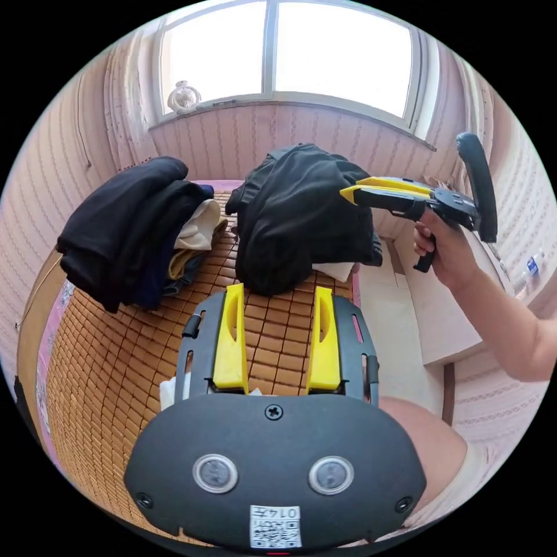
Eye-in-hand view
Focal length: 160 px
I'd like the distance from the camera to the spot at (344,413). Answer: Relative to the camera, the spot at (344,413) sits at a depth of 4.3 centimeters.
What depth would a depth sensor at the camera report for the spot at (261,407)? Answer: The z-distance from the camera to the spot at (261,407) is 4.6 centimeters.
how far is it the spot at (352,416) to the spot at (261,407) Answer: Taking depth into account, the spot at (352,416) and the spot at (261,407) are 3.2 centimeters apart.
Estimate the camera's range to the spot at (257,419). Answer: The camera is separated from the spot at (257,419) by 4.2 centimeters.
